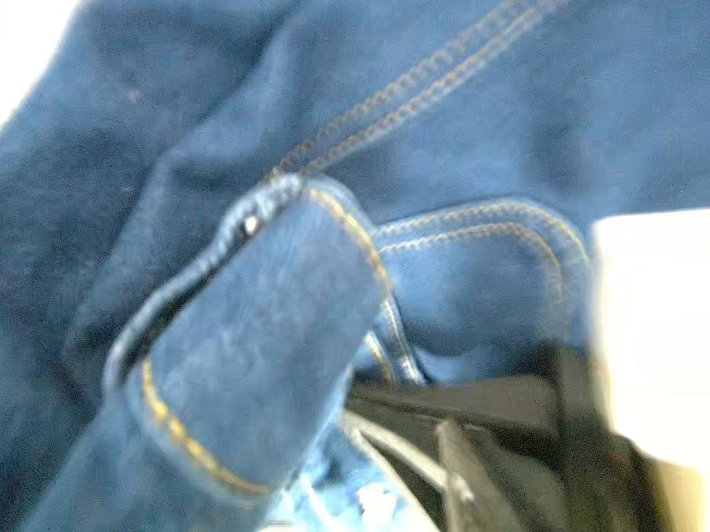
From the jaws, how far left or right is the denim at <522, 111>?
Best guess: 4.9 cm right.
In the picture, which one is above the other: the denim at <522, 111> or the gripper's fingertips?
In the picture, the denim at <522, 111> is above the gripper's fingertips.
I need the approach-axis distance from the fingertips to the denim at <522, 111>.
2.9 cm forward.
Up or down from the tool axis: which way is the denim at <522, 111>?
Move up.
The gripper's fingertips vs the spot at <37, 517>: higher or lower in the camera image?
In the camera image, the gripper's fingertips appear higher than the spot at <37, 517>.
